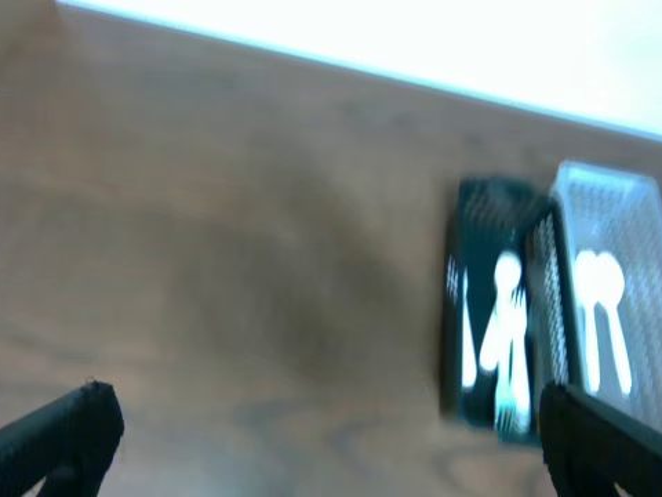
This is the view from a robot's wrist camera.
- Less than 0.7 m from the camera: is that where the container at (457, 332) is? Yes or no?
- Yes.
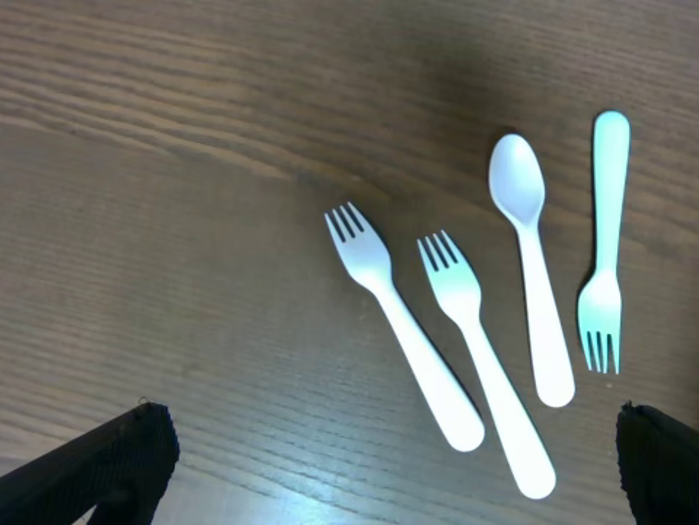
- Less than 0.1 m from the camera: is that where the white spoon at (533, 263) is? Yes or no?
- No.
